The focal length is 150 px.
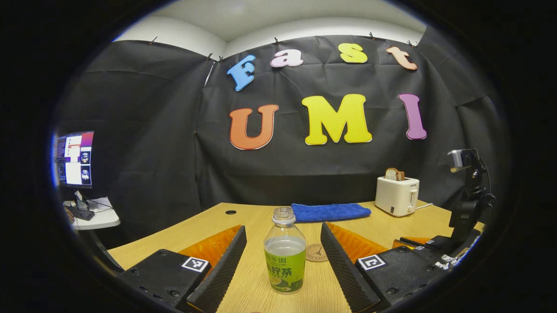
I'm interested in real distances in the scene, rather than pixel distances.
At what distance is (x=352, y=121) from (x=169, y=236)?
90.3 cm

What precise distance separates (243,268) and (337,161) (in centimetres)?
59.0

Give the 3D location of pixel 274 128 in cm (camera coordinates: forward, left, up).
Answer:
(75.5, 2.1, 16.4)

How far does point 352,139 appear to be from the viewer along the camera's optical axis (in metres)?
0.640

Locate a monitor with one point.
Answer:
[74,159]

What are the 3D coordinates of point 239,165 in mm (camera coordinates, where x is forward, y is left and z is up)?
(766, 200, -52)

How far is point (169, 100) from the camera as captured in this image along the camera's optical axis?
0.696 meters

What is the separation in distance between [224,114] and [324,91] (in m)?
0.598

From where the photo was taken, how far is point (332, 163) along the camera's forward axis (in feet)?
2.124

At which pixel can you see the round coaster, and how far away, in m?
(316, 252), 0.282 m

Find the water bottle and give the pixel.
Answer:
(284,258)

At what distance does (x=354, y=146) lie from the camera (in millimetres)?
634

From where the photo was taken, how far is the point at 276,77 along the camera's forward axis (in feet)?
2.666

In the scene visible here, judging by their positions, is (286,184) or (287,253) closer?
(287,253)

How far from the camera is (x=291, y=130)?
2.376 feet

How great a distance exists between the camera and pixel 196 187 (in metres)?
0.802

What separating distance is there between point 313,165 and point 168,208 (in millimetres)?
818

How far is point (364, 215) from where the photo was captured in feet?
1.445

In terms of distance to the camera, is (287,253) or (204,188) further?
(204,188)
